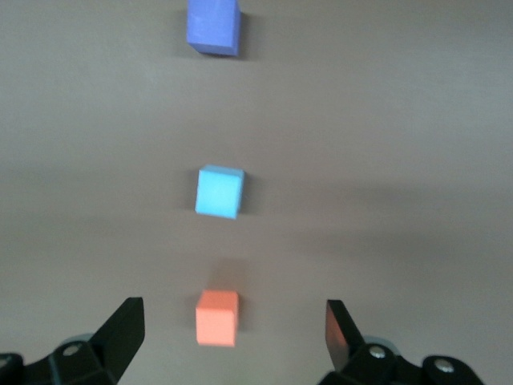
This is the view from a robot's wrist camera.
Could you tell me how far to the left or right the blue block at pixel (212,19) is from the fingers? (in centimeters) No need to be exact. For the blue block at pixel (212,19): 4 centimeters to the left.
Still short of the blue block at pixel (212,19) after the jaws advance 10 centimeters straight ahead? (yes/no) yes
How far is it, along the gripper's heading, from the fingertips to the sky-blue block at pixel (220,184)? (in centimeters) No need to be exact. About 29 centimeters, forward only.
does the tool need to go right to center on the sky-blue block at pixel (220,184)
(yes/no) no
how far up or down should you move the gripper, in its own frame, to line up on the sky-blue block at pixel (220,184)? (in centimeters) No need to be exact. For the arm to point straight at the sky-blue block at pixel (220,184), its up/down shift in the tool frame is 4 centimeters up.
